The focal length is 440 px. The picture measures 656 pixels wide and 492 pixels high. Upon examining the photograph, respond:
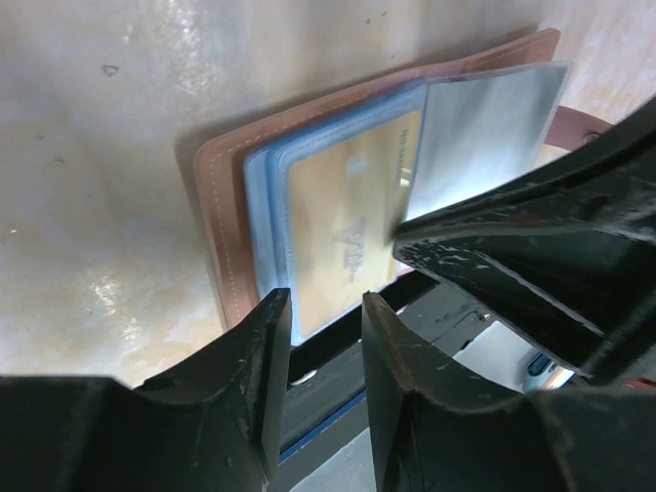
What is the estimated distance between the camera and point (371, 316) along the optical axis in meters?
0.118

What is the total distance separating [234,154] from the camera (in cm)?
11.9

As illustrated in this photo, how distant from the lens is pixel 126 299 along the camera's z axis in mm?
129

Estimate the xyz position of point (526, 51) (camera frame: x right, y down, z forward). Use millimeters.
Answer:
(81, -80, 181)

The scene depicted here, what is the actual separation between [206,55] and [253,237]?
54 mm

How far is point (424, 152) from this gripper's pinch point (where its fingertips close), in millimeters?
67

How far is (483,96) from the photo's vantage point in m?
0.165

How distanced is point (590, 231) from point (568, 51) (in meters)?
0.125

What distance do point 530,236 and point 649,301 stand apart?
3.6cm

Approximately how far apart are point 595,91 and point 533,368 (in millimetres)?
465

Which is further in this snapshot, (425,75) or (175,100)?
(425,75)

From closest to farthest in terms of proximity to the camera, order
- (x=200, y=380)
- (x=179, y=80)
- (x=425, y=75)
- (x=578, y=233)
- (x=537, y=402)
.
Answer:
1. (x=537, y=402)
2. (x=200, y=380)
3. (x=179, y=80)
4. (x=578, y=233)
5. (x=425, y=75)

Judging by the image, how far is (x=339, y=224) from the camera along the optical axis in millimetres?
155

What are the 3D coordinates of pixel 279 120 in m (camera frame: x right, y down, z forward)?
(-0.014, -0.035, 0.124)

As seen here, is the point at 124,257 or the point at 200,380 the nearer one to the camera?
the point at 200,380

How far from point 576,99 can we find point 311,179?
7.55 inches

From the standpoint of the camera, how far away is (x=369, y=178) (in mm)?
152

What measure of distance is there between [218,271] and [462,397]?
0.096m

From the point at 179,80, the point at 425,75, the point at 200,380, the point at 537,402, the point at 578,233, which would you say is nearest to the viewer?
the point at 537,402

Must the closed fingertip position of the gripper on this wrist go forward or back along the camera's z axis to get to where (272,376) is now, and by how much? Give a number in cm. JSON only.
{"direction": "back", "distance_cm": 4.4}

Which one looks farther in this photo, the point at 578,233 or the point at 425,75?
the point at 425,75

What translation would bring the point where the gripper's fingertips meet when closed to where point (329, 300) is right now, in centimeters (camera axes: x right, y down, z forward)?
(0.2, 0.3, 3.0)

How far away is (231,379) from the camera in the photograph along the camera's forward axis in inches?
2.97

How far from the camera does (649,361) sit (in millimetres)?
121

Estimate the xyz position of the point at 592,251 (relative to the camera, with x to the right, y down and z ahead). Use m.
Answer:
(0.079, 0.002, 0.132)

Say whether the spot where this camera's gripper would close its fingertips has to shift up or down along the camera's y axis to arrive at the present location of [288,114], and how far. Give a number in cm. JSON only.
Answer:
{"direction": "up", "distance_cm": 5.7}

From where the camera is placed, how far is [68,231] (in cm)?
10.6
